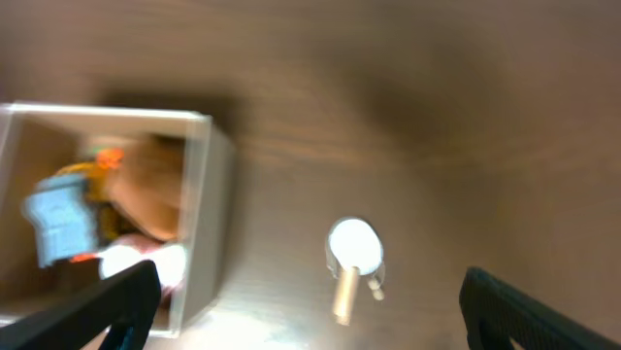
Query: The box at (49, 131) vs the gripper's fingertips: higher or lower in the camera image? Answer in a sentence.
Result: The box at (49, 131) is higher in the camera image.
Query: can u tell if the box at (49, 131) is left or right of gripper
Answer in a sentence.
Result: In the photo, the box is found to the left of the gripper.
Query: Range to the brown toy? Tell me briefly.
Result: The brown toy is at a depth of 27.6 cm.
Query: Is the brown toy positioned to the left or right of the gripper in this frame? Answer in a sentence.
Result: The side of the gripper that the brown toy is on is the left.
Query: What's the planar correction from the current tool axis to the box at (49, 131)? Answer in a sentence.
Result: It's 26.7 cm to the left and 2.2 cm down in the gripper's frame.
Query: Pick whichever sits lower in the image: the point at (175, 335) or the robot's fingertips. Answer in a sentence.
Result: The point at (175, 335) is lower in the image.
